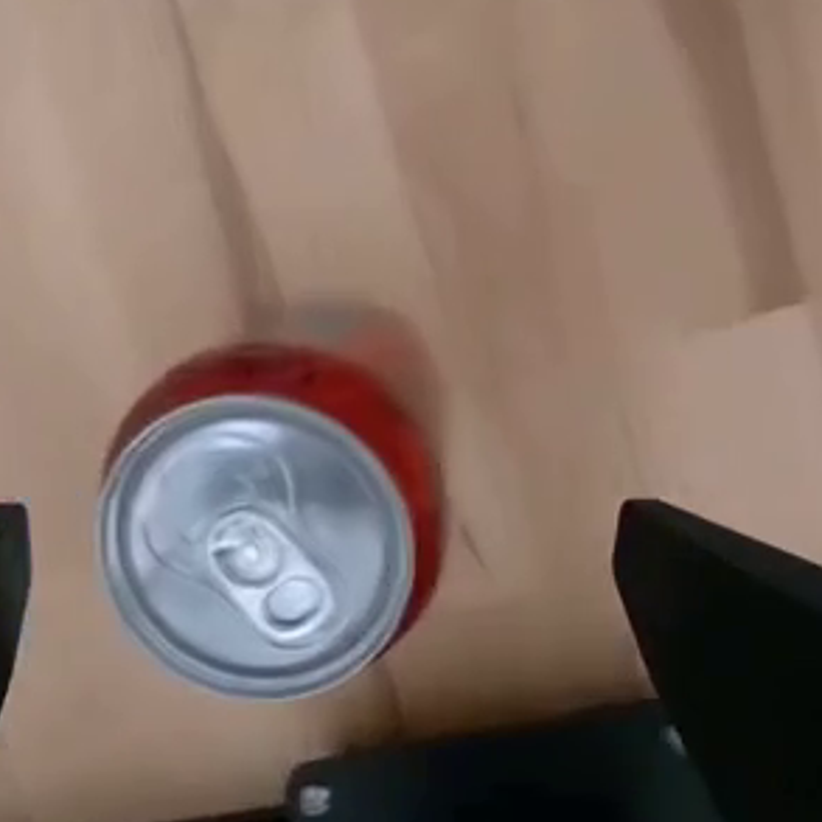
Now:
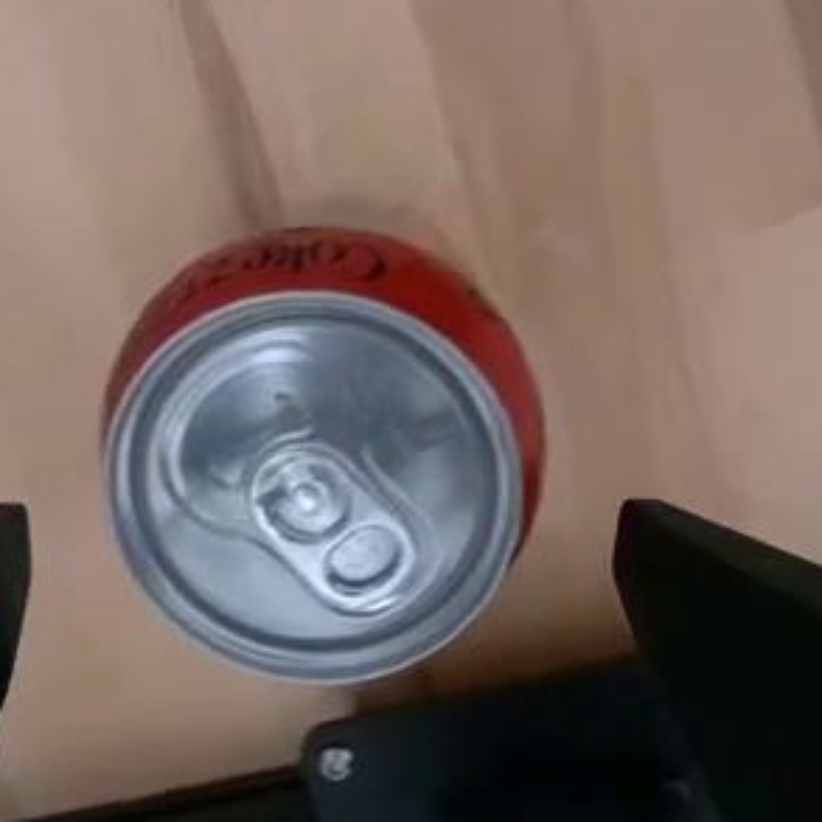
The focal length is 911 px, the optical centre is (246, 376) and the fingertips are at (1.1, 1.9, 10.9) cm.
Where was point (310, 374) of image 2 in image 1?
[254, 459]
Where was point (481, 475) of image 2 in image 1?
[383, 542]
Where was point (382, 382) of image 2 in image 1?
[309, 468]
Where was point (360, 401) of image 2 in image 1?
[293, 481]
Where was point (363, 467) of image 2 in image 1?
[293, 532]
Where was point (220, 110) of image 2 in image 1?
[227, 217]
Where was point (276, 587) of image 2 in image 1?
[228, 624]
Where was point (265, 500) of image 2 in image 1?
[218, 554]
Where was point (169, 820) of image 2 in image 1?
out of view
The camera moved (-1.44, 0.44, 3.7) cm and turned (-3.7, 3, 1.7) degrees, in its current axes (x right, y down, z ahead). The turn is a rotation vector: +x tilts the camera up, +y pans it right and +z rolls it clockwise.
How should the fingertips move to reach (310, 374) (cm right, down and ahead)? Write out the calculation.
Match in image 1: (254, 459)
Lens distortion: small
Corrected for the turn = (254, 459) rotated by (3.7, -3, -1.7) degrees = (208, 400)
Shift in x = 208 − 310 = -102 px
Pixels from centre = 208 − 246 = -38 px
Depth = (focal length × move right − pixels from centre × move ahead) / shift = (911 × (-1.44) − (-38) × 3.7) / (-102) = (-1311.84 − (-140.6)) / (-102) = -1171.24 / (-102) = 11.5 cm
Right of the camera = (x − centre x) × depth / focal length = (310 − 246) × 11.5 / 911 = 0.8 cm
Down from the camera = (y − centre y) × depth / focal length = (374 − 376) × 11.5 / 911 = 0.0 cm
Offset = (right, down, depth) − fingertips = (0.8, 0.0, 11.5) − (1.1, 1.9, 10.9) = (-0.3, -1.9, 0.6) cm
Between the fingers? maybe
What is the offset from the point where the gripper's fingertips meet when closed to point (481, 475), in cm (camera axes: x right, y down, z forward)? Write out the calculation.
Match in image 1: (383, 542)
Lens distortion: small
Corrected for the turn = (383, 542) rotated by (3.7, -3, -1.7) degrees = (337, 478)
Shift in x = 337 − 481 = -144 px
Pixels from centre = 337 − 246 = 91 px
Depth = (focal length × move right − pixels from centre × move ahead) / shift = (911 × (-1.44) − 91 × 3.7) / (-144) = (-1311.84 − 336.7) / (-144) = -1648.54 / (-144) = 11.4 cm
Right of the camera = (x − centre x) × depth / focal length = (481 − 246) × 11.4 / 911 = 2.9 cm
Down from the camera = (y − centre y) × depth / focal length = (475 − 376) × 11.4 / 911 = 1.2 cm
Offset = (right, down, depth) − fingertips = (2.9, 1.2, 11.4) − (1.1, 1.9, 10.9) = (1.8, -0.7, 0.5) cm
Between the fingers? maybe
